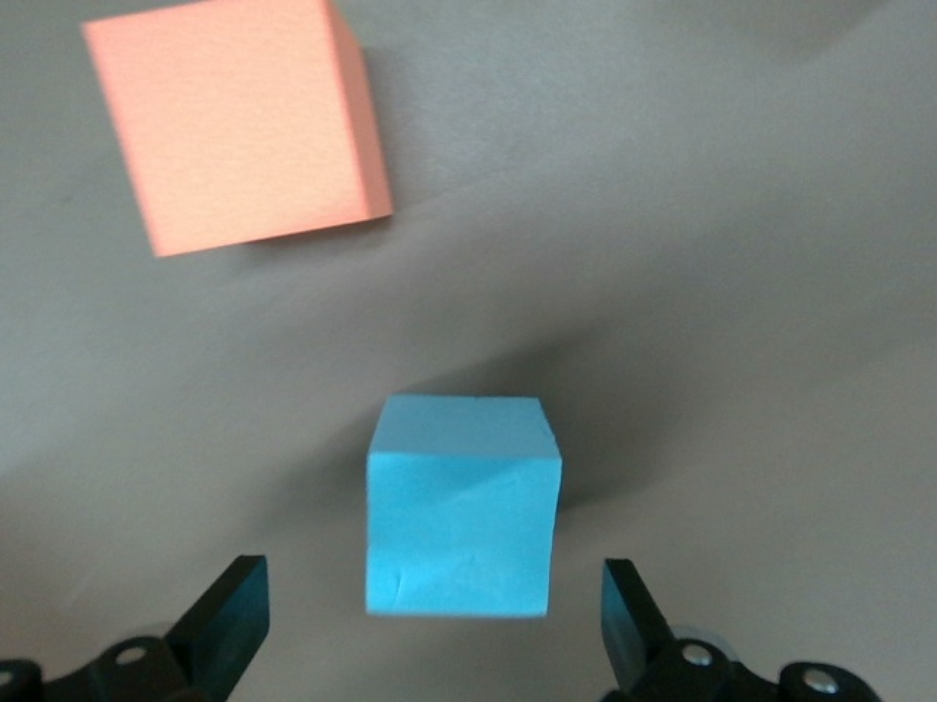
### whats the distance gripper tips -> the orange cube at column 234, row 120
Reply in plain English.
Looks like 5.3in.

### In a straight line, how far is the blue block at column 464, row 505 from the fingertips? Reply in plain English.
Around 0.9in, I'd say.

